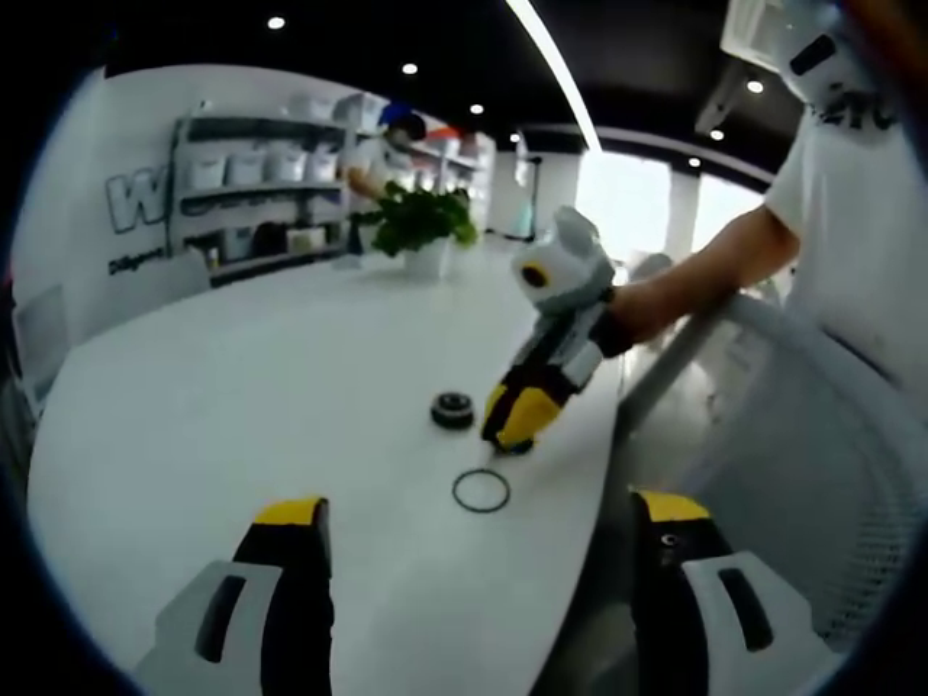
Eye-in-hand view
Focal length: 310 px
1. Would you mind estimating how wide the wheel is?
1.6 in.
